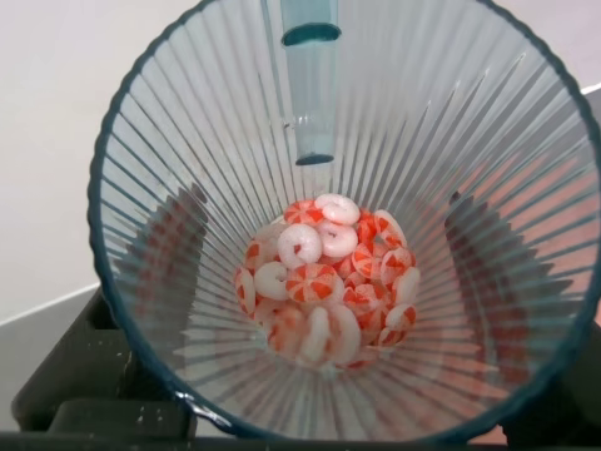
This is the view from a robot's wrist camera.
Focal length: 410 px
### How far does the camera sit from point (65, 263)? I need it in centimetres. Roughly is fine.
The camera is 51 centimetres from point (65, 263).

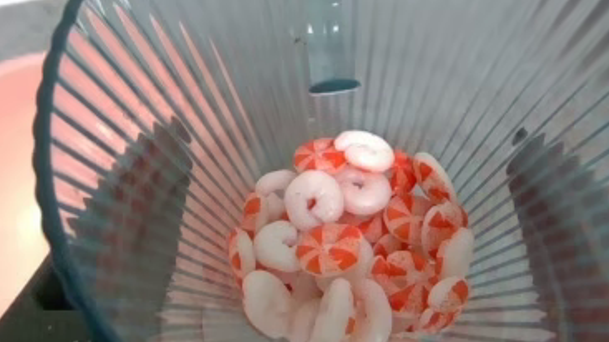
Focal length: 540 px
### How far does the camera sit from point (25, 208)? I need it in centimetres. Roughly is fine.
The camera is 24 centimetres from point (25, 208).

